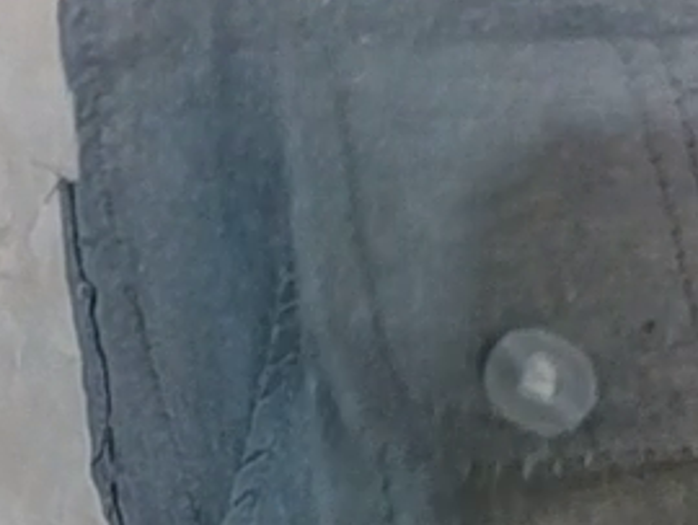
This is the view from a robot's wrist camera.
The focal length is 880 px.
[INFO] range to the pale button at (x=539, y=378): 13.9 centimeters
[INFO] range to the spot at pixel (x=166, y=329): 16.9 centimeters
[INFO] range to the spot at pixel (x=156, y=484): 17.8 centimeters
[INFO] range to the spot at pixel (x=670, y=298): 13.0 centimeters
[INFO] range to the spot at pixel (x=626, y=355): 13.3 centimeters
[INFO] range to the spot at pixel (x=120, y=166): 16.6 centimeters
